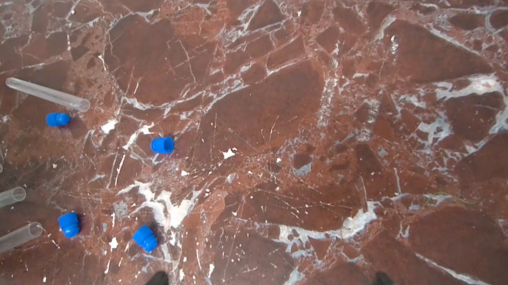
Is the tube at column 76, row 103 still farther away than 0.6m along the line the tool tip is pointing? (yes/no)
no
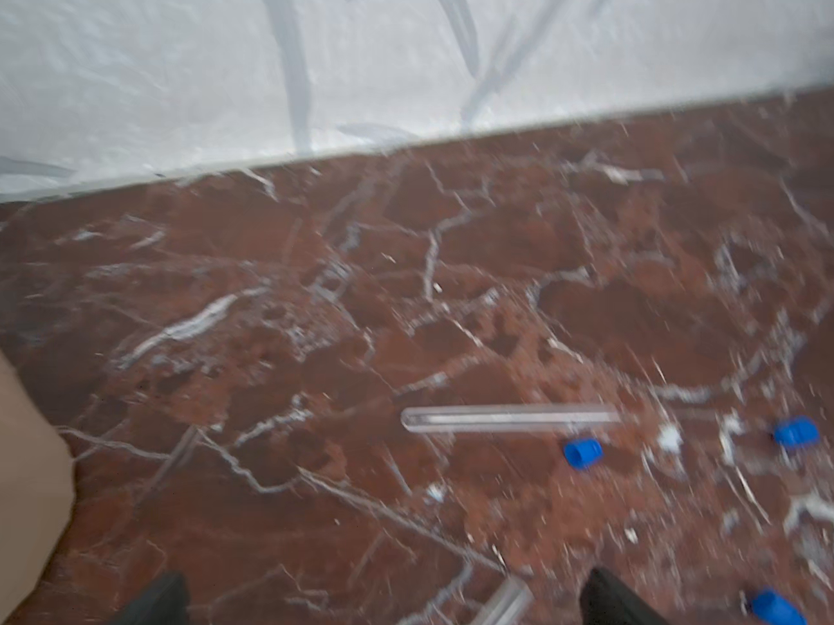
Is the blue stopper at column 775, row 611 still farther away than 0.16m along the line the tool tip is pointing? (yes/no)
no
